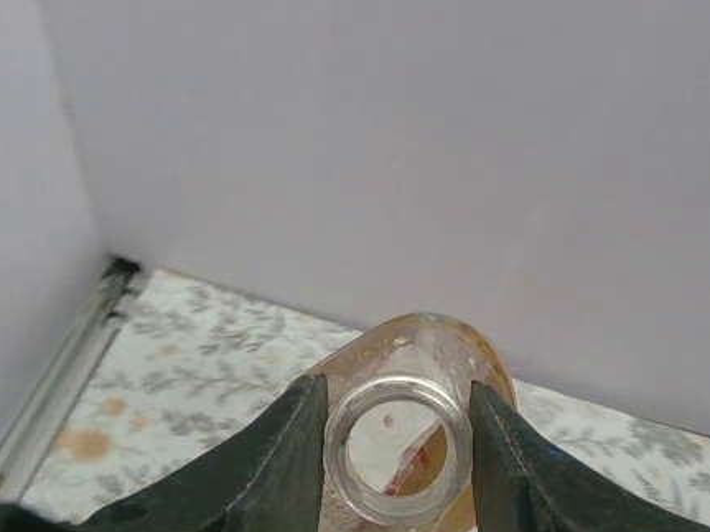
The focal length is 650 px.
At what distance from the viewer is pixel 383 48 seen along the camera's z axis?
0.43m

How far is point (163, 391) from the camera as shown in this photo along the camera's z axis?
1.914 ft

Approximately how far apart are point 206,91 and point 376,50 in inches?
5.38

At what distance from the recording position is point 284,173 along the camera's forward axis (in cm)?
53.4

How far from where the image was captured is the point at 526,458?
9.3cm

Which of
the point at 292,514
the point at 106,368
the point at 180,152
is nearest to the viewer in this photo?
the point at 292,514

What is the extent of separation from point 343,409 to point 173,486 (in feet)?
0.22

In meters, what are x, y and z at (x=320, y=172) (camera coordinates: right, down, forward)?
(-0.026, -0.073, 0.523)

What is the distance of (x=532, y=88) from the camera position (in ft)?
1.39

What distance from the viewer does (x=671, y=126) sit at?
1.367ft

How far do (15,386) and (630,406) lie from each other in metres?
0.58

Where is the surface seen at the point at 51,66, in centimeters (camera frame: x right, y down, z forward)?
(-22.0, -14.5, 50.0)

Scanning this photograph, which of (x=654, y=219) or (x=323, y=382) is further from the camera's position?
(x=654, y=219)

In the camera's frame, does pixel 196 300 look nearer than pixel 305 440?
No

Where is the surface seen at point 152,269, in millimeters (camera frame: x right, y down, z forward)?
(-204, 4, 671)

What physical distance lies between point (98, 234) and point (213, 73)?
0.812ft

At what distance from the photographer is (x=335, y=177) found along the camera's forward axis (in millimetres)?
523

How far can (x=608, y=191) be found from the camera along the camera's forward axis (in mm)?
466

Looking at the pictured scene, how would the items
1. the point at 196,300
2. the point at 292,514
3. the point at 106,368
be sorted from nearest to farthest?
1. the point at 292,514
2. the point at 106,368
3. the point at 196,300

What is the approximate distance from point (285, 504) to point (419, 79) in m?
0.39

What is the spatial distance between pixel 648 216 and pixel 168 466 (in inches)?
17.07

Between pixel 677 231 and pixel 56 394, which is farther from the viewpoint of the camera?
pixel 56 394

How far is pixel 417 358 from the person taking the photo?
0.512ft
